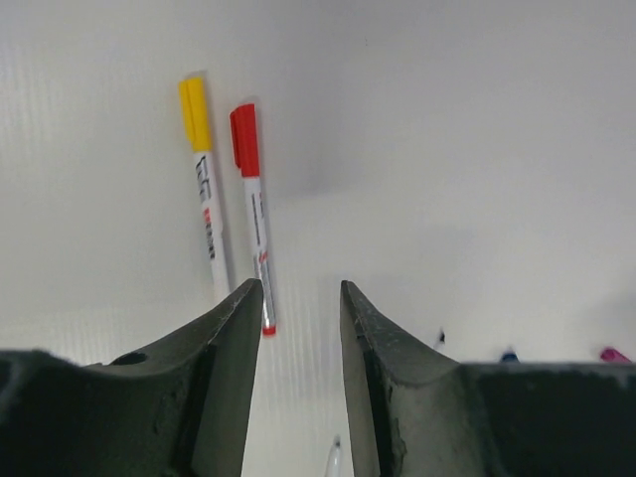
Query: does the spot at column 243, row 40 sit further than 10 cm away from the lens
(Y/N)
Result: Y
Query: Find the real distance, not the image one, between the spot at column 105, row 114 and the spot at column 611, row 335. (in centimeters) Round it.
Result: about 42 cm
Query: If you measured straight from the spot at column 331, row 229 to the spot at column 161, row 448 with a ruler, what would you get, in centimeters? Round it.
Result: about 20 cm
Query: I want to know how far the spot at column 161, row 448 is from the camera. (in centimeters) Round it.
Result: about 6 cm
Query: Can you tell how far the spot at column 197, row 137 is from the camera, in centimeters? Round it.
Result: about 22 cm
